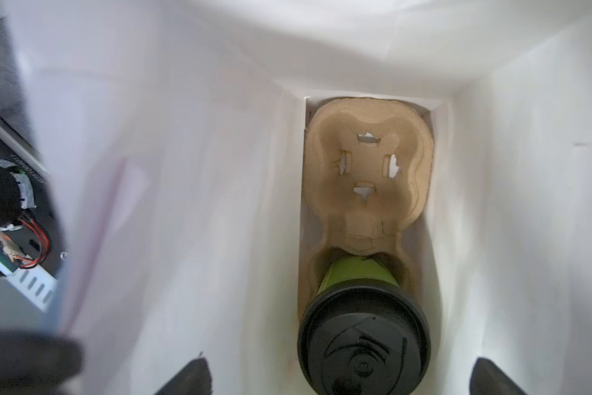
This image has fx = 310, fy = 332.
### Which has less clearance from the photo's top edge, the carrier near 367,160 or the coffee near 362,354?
the carrier

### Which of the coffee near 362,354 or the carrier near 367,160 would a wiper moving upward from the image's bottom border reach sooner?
the coffee

